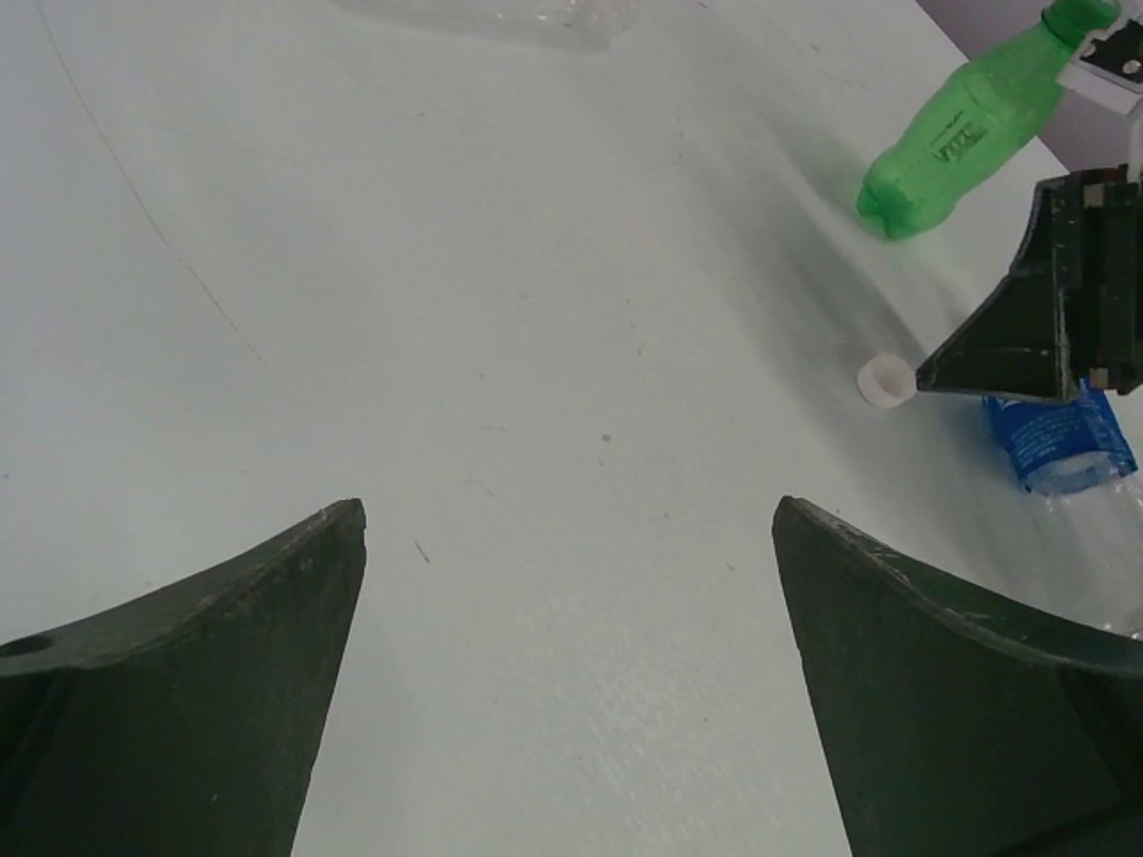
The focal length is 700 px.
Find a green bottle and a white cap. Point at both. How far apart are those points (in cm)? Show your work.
Green bottle: pixel (1002, 97), depth ≈ 38.2 cm
White cap: pixel (886, 382), depth ≈ 40.7 cm
Difference across the image ≈ 16.5 cm
Depth difference = 40.7 - 38.2 = 2.5 cm
Total distance = √(difference across the image² + depth difference²) = √(16.5² + 2.5²) = 16.7 cm
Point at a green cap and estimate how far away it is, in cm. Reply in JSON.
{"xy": [1068, 27], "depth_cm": 35.5}
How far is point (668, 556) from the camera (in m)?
0.324
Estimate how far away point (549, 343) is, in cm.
35.5
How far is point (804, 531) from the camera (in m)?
0.131
